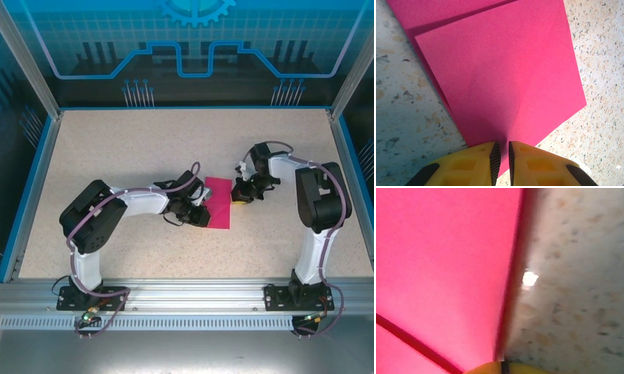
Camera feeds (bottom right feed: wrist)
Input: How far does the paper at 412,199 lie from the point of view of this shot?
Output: 8.6 centimetres.
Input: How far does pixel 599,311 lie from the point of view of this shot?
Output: 6.7 centimetres.
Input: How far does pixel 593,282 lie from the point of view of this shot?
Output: 6.5 centimetres.
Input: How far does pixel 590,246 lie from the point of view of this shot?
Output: 6.2 centimetres.
